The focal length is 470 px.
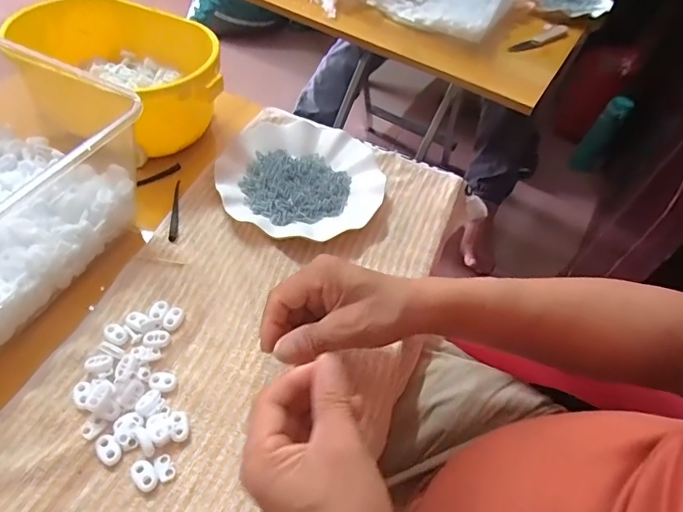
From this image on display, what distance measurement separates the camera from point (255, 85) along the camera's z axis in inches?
69.48

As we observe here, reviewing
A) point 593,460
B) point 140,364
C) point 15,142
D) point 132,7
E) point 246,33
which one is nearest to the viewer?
point 593,460

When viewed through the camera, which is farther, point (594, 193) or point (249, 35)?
point (249, 35)

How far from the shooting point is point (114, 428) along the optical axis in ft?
1.100

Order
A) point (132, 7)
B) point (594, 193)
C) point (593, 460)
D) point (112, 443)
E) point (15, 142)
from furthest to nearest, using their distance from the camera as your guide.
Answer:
point (594, 193), point (132, 7), point (15, 142), point (112, 443), point (593, 460)

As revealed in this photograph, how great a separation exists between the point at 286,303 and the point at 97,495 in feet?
0.614

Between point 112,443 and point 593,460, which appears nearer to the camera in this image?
point 593,460

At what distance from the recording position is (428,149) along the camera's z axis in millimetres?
1503

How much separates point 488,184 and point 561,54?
388 millimetres

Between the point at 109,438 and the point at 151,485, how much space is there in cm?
4.8

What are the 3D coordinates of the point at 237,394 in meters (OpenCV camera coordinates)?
(-0.085, 0.113, 0.374)

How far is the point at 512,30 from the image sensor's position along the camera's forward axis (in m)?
0.903

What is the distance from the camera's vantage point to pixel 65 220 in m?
0.393

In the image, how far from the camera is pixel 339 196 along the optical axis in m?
0.522

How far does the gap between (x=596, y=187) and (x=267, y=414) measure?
135.1 cm

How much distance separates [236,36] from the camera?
1.670 m

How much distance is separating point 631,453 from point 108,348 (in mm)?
365

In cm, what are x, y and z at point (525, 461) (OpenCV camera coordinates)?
(11.4, 12.9, 30.5)

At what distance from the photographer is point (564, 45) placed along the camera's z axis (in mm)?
906

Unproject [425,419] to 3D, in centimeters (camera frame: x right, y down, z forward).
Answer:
(7.8, 15.5, 45.1)

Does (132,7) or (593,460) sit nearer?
(593,460)

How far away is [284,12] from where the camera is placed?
0.833 metres

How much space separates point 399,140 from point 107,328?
4.159ft
